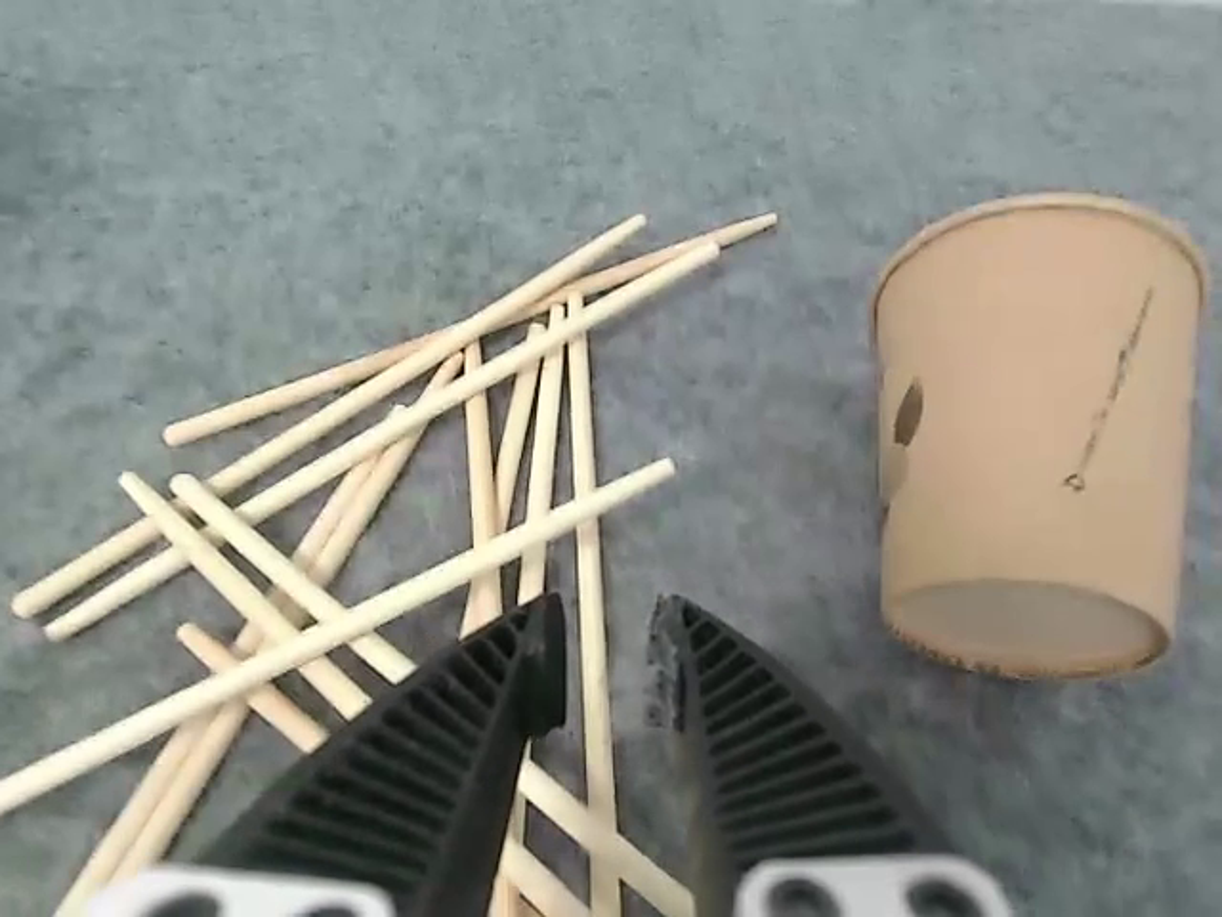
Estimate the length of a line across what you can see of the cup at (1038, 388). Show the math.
Actual size ≈ 9.8 cm
Endpoints: (1038, 193), (1038, 677)
Size in pixels = 677 − 193 = 484 px
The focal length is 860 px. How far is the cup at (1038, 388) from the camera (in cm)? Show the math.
Distance = focal length × actual size / size in pixels = 860 × 9.8 / 484 = 17.4 cm
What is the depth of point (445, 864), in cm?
8.3
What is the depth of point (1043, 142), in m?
0.293
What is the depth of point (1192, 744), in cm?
18.6
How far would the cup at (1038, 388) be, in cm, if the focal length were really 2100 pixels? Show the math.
Distance = focal length × actual size / size in pixels = 2100 × 9.8 / 484 = 42.5 cm
